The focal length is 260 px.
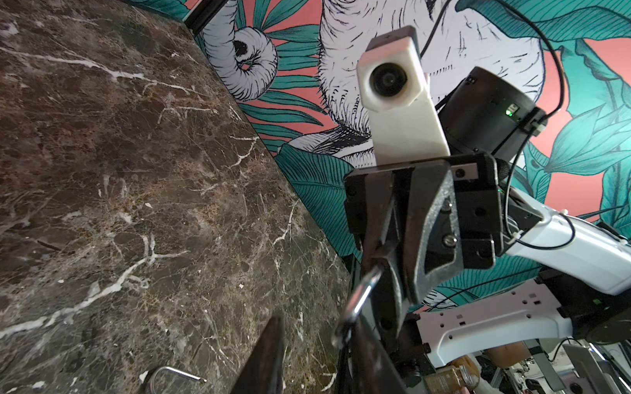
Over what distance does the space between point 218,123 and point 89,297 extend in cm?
36.1

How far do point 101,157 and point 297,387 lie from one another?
37.1 centimetres

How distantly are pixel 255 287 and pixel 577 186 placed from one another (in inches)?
28.97

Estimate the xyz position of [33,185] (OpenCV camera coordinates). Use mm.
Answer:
(-249, -10, 230)

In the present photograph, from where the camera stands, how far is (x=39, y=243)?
0.714 feet

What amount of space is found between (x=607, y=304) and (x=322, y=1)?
0.696m

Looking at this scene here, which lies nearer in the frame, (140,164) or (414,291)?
(414,291)

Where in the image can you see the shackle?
(356, 305)

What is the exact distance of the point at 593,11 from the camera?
1.601 ft

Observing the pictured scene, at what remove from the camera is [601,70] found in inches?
20.37

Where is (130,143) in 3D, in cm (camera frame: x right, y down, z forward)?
(-23.6, -6.5, 32.9)

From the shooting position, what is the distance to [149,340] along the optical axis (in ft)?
0.833

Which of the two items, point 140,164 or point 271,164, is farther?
point 271,164

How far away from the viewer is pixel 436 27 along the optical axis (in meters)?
0.542

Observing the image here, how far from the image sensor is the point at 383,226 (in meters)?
0.141

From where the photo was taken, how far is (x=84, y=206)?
25.6cm

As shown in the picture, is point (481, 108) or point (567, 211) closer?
point (481, 108)

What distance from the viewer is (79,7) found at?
0.356 meters
